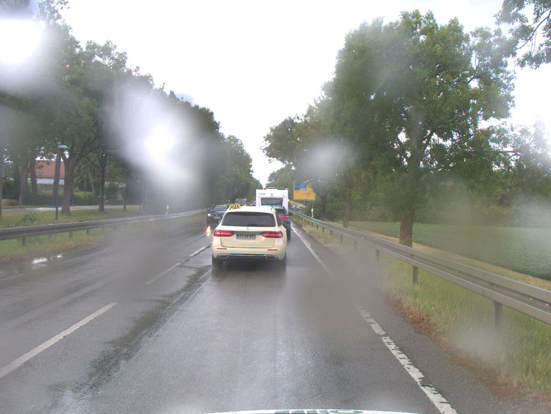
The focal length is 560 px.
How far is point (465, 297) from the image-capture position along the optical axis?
8888mm

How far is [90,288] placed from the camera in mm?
10004

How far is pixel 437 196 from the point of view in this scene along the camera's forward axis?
2036cm

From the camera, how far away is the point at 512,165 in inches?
911

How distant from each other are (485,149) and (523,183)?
3527 mm

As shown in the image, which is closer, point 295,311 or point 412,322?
point 412,322

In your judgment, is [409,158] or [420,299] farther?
[409,158]

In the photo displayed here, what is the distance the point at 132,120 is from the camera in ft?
146

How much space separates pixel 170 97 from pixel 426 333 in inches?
1861

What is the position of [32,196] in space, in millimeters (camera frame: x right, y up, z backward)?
(-33528, 1430, -77479)

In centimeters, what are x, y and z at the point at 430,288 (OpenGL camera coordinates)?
(290, -144, -1032)

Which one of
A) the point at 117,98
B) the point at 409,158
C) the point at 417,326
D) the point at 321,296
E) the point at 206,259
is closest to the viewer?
the point at 417,326

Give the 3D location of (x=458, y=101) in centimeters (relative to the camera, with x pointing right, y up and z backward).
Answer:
(633, 345, -1902)

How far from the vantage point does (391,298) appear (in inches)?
355

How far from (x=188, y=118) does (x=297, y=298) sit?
145ft

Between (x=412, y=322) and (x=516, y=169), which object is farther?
(x=516, y=169)

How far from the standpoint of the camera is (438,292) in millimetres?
9251

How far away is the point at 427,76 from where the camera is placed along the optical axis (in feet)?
63.6

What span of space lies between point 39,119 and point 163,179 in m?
22.6

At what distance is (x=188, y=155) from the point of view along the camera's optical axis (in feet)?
170

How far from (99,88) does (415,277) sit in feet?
114

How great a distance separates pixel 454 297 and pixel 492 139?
1188 cm

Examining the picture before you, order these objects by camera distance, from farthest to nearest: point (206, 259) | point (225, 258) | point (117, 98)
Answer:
point (117, 98) → point (206, 259) → point (225, 258)
